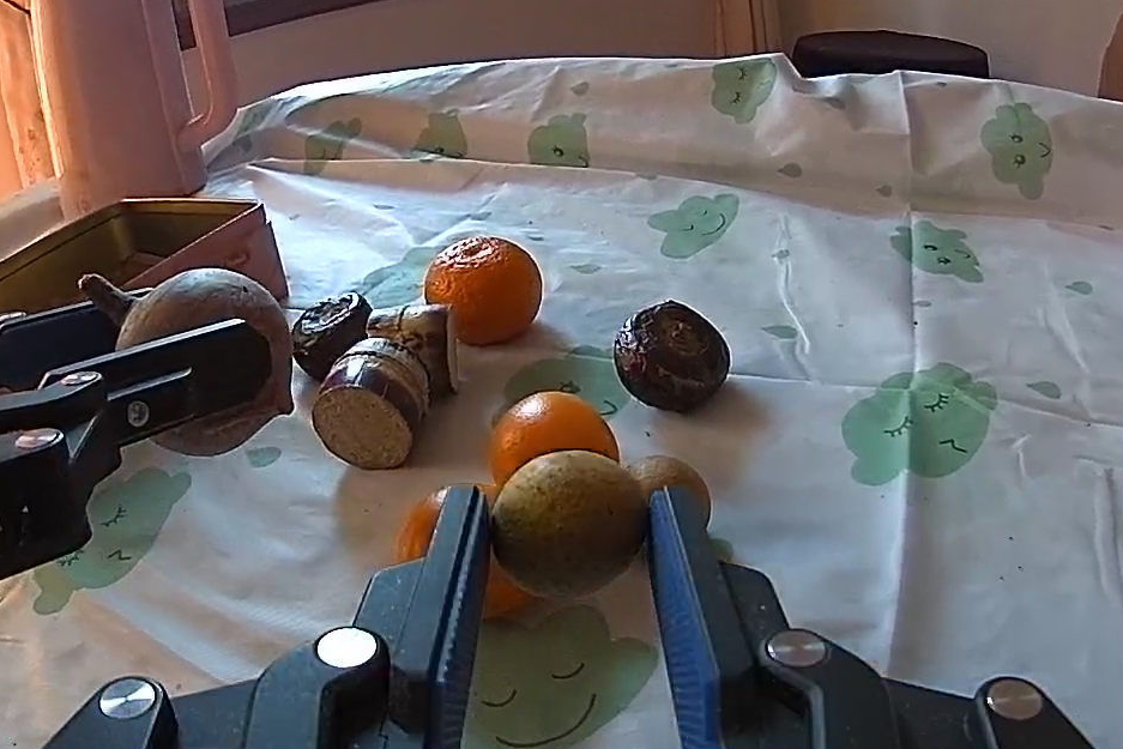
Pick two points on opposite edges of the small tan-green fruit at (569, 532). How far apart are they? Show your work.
Physical size ≈ 2.5 cm
Edge pixels: (569, 451), (569, 598)
Size in pixels = 598 − 451 = 147 px
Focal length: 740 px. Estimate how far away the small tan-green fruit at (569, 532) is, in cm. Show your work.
Depth = focal length × physical size / size in pixels = 740 × 2.5 / 147 = 12.6 cm
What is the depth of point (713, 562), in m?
0.093
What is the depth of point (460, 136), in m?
0.497
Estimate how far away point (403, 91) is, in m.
0.532
